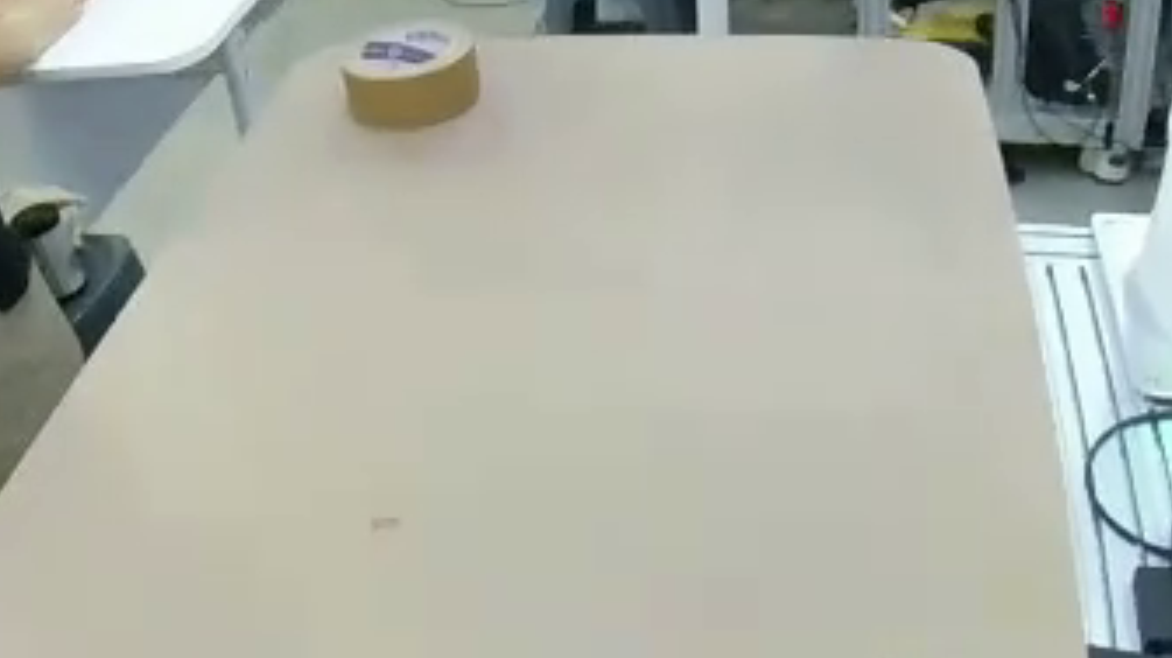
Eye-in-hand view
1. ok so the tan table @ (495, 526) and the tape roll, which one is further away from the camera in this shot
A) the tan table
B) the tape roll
B)
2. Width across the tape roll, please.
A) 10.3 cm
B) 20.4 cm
A)
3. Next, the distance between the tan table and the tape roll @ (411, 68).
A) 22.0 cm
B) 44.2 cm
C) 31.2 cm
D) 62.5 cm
B)
